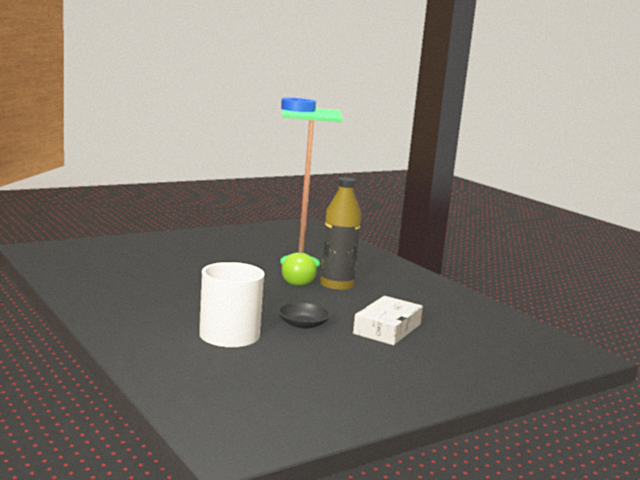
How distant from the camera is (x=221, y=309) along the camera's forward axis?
1.158 metres

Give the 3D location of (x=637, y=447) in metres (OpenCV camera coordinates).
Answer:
(1.103, 0.721, 2.789)

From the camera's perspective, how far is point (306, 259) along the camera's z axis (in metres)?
1.433

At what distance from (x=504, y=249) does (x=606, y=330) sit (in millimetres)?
1324

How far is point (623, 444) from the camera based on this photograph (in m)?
2.801

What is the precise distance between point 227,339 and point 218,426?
233 millimetres

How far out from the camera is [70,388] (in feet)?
9.377

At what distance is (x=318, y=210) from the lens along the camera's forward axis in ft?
18.730

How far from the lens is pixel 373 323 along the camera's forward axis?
1238mm

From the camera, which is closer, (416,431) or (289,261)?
(416,431)

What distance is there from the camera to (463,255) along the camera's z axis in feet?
16.116

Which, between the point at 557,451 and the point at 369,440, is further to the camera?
the point at 557,451

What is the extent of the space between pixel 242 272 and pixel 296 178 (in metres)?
5.518

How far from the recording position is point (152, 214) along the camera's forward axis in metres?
5.228

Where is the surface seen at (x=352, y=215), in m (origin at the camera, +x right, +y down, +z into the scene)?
(0.057, -0.043, 1.421)

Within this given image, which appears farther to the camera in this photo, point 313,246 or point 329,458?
point 313,246

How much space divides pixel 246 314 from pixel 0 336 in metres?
2.391
